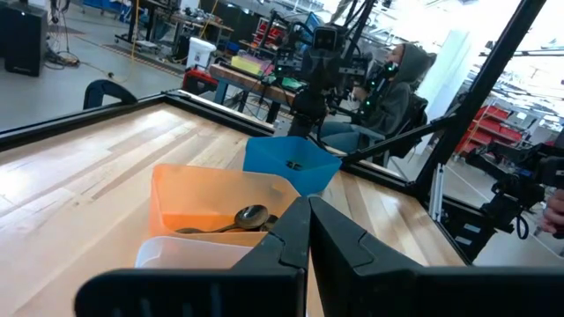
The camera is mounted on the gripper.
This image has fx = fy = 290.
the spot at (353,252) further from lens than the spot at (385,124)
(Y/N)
N

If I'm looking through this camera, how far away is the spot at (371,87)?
1.9 meters

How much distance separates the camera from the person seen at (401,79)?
1.9 meters

